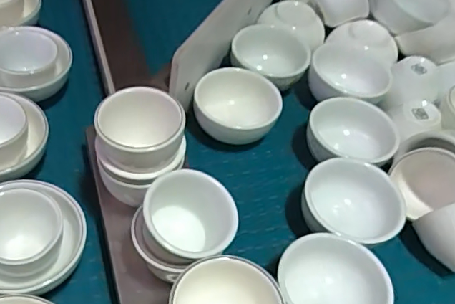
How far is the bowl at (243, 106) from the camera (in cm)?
59.7
